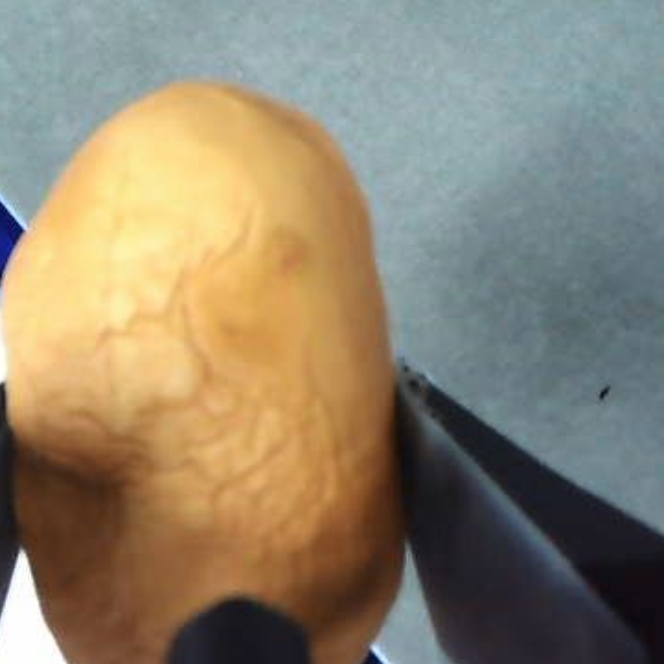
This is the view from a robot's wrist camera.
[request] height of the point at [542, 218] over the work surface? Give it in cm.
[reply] 0.0
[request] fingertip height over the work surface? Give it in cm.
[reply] 19.4
